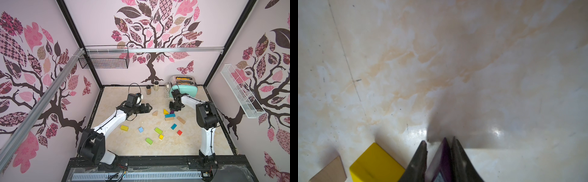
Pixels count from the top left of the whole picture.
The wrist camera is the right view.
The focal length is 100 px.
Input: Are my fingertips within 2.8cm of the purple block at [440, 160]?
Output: Yes.
